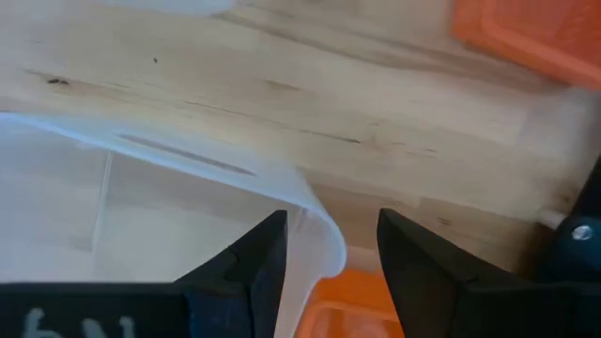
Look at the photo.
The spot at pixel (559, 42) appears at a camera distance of 16.1cm.
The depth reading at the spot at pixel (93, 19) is 15.7cm.
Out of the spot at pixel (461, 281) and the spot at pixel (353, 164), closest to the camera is the spot at pixel (461, 281).
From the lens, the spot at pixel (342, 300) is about 18.5cm away.
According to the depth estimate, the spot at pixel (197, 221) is 19.1cm from the camera.
